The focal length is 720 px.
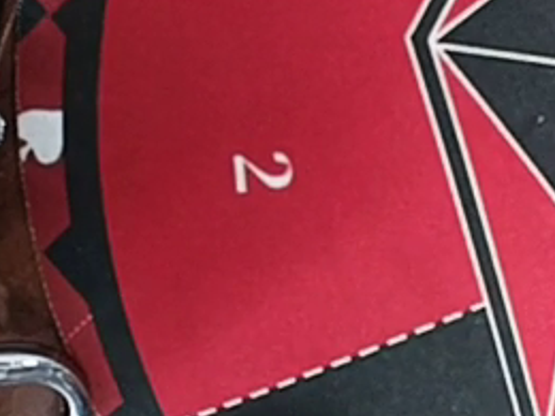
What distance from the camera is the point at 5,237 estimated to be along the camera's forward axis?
0.591 feet

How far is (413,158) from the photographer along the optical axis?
0.555 feet

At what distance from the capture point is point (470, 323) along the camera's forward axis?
0.174 metres

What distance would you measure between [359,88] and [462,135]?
2.7 cm

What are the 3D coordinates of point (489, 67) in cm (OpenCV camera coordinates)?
(5.0, -3.4, 16.5)

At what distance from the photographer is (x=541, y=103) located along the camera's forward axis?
16.5 centimetres

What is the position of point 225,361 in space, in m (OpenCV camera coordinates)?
(-0.014, 0.039, 0.180)

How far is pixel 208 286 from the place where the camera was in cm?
17.7

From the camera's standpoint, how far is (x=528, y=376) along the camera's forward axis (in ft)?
0.577

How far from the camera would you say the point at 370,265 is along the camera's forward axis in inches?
6.84

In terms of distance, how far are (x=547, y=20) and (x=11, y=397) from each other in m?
0.174

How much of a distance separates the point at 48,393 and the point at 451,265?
114mm

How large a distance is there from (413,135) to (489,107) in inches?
0.79

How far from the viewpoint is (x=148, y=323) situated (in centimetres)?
17.9

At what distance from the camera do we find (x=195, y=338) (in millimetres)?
179

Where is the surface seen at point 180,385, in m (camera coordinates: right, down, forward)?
(-0.026, 0.045, 0.181)

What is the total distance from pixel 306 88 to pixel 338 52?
1.1cm

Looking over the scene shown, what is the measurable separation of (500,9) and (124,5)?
0.297 ft
